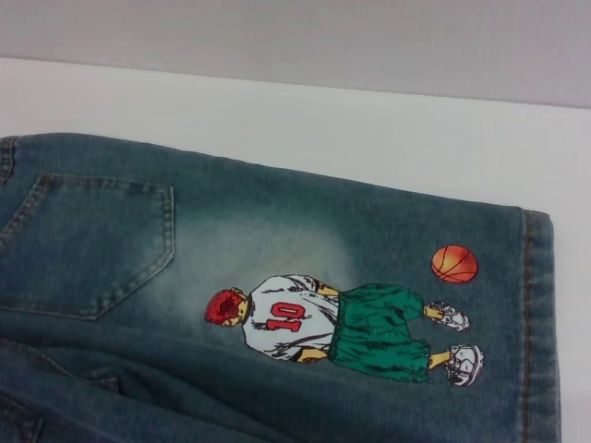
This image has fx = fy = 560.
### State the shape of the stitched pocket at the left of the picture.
Five-sided (pentagon)

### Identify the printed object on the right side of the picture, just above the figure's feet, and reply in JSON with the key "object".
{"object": "basketball"}

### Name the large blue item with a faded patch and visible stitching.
A denim garment

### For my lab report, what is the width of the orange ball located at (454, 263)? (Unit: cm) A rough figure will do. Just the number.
3

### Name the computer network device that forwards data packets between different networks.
A router

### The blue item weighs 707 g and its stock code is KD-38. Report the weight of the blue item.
The blue item weighs 707 g.

